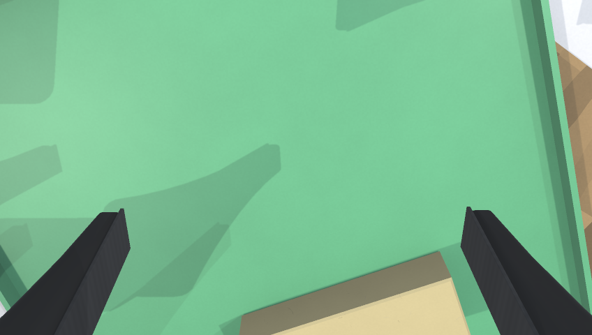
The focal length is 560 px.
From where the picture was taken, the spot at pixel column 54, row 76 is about 19.6 cm away.
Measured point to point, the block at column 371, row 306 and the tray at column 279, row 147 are 6.8 cm apart.
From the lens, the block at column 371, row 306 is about 20.9 cm away.
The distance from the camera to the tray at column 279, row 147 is 20.7 cm.
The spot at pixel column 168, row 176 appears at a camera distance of 21.1 cm.
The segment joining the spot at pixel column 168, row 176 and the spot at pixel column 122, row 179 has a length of 1.7 cm.
